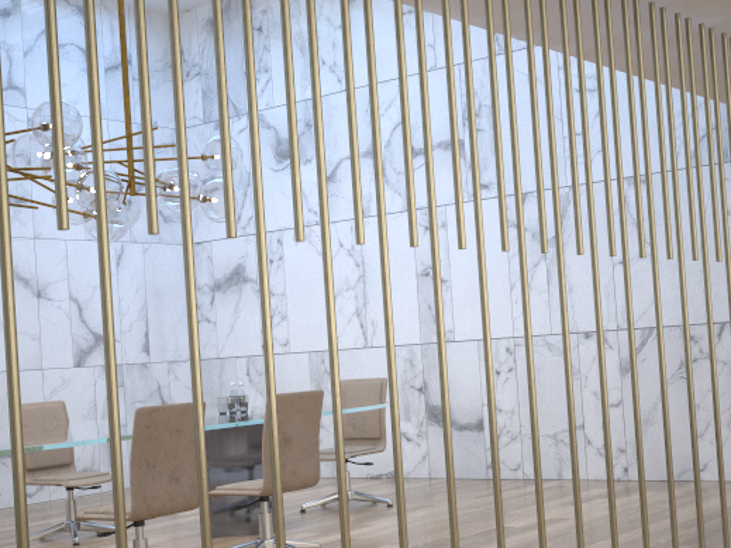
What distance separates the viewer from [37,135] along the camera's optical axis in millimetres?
6953

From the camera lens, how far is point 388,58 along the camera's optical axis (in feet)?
38.9

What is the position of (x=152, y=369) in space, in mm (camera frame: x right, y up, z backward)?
(-2210, -996, -12939)

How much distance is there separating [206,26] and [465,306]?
4403mm

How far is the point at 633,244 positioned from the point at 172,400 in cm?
532

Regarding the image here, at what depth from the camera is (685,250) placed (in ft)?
32.9

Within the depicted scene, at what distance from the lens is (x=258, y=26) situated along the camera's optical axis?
12.9 metres

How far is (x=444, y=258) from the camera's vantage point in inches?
451

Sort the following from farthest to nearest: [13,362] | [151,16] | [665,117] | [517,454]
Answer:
[151,16] > [517,454] > [665,117] > [13,362]

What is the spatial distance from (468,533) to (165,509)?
7.57 feet

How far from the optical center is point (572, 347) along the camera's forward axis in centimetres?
1063

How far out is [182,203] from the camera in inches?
108

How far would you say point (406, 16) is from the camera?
11.7 meters

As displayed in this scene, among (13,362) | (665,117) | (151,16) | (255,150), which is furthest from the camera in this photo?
(151,16)

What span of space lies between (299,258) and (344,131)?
1.35 meters

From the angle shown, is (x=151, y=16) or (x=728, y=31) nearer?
(x=728, y=31)

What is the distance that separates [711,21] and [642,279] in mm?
5063

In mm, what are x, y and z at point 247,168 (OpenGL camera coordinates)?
(-1223, 1089, -12959)

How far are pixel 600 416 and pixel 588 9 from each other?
597 centimetres

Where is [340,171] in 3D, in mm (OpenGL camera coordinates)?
(-247, 998, -12207)

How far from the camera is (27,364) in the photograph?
11.7 m

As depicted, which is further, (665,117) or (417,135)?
(417,135)

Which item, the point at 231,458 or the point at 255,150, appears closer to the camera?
the point at 255,150
